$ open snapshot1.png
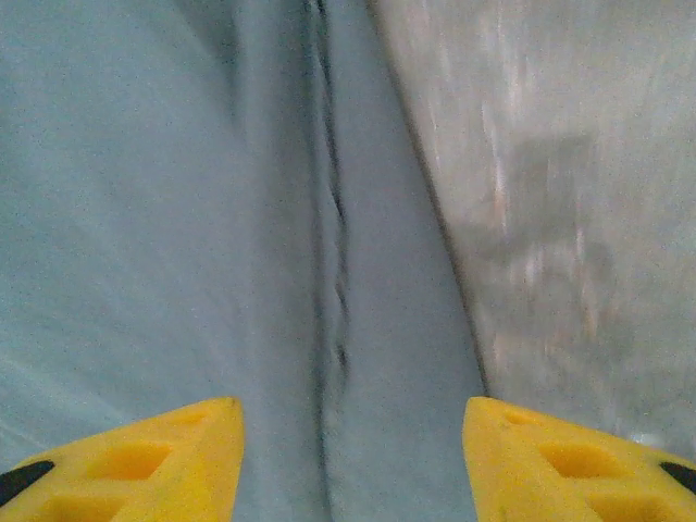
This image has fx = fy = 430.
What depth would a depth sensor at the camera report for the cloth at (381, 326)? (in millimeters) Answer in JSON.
{"value_mm": 164}
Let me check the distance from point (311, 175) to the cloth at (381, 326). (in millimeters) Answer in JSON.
{"value_mm": 64}
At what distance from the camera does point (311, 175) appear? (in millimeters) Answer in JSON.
{"value_mm": 162}
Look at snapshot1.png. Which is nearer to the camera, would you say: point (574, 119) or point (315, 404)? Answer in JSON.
{"value": "point (574, 119)"}
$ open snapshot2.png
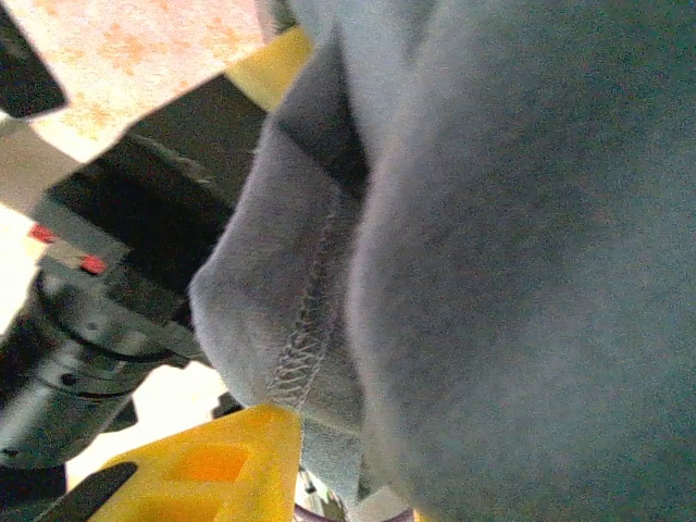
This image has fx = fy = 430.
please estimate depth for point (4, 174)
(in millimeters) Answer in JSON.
{"value_mm": 126}
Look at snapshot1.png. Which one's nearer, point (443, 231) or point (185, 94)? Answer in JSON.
{"value": "point (443, 231)"}
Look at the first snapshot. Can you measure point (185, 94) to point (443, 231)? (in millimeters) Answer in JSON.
{"value_mm": 123}
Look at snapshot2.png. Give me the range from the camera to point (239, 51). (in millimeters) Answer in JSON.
{"value_mm": 575}
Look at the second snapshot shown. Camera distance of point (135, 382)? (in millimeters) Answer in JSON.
{"value_mm": 167}
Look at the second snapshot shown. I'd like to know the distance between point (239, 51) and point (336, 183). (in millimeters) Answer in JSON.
{"value_mm": 563}
